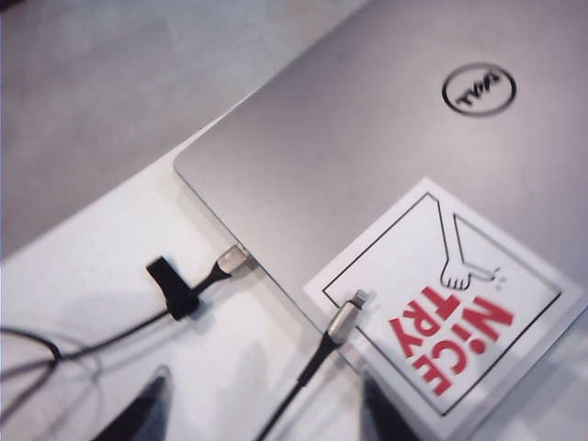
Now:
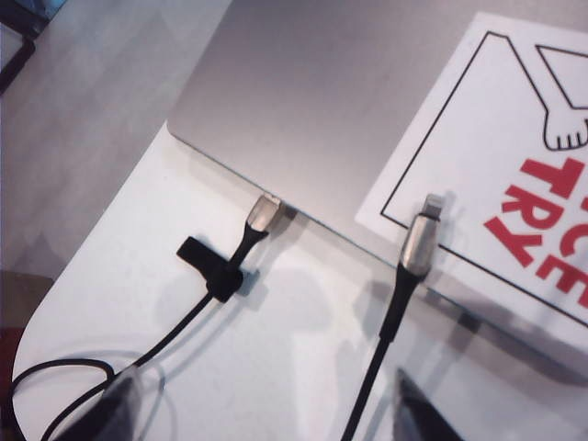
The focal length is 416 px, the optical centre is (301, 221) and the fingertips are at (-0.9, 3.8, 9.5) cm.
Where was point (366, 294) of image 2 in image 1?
[293, 346]
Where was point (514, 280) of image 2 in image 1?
[398, 365]
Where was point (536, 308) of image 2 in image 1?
[407, 388]
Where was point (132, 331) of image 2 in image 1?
[82, 321]
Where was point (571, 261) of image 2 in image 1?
[436, 363]
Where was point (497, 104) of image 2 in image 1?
[419, 243]
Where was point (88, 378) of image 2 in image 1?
[27, 352]
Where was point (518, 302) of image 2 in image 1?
[396, 381]
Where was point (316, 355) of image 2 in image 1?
[242, 383]
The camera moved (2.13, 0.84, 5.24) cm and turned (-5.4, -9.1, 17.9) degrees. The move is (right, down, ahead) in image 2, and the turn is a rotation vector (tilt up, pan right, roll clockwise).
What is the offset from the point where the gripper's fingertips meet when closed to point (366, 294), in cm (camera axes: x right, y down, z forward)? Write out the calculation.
Same point in image 1: (293, 346)
Lens distortion: small
Corrected for the turn = (293, 346) rotated by (5.4, 9.1, -17.9) degrees = (391, 293)
Parallax in x = 391 - 366 = 25 px
Pixels from centre = 391 - 301 = 90 px
Depth = (focal length * move right - pixels from centre * move ahead) / parallax = (416 * 2.13 - 90 * 5.24) / 25 = (886.08 - 471.6) / 25 = 414.48 / 25 = 16.6 cm
Right of the camera = (x - centre x) * depth / focal length = (366 - 301) * 16.6 / 416 = 2.6 cm
Down from the camera = (y - centre y) * depth / focal length = (294 - 221) * 16.6 / 416 = 2.9 cm
From the fingertips = (right, down, depth) - fingertips = (2.6, 2.9, 16.6) - (-0.9, 3.8, 9.5) = (3.5, -0.9, 7.1) cm
Between the fingers? no
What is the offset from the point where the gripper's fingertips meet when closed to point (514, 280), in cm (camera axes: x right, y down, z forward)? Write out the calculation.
Same point in image 1: (398, 365)
Lens distortion: small
Corrected for the turn = (398, 365) rotated by (5.4, 9.1, -17.9) degrees = (502, 282)
Parallax in x = 502 - 514 = -12 px
Pixels from centre = 502 - 301 = 201 px
Depth = (focal length * move right - pixels from centre * move ahead) / parallax = (416 * 2.13 - 201 * 5.24) / (-12) = (886.08 - 1053.24) / (-12) = -167.16 / (-12) = 13.9 cm
Right of the camera = (x - centre x) * depth / focal length = (514 - 301) * 13.9 / 416 = 7.1 cm
Down from the camera = (y - centre y) * depth / focal length = (280 - 221) * 13.9 / 416 = 2.0 cm
From the fingertips = (right, down, depth) - fingertips = (7.1, 2.0, 13.9) - (-0.9, 3.8, 9.5) = (8.0, -1.8, 4.4) cm
Between the fingers? no
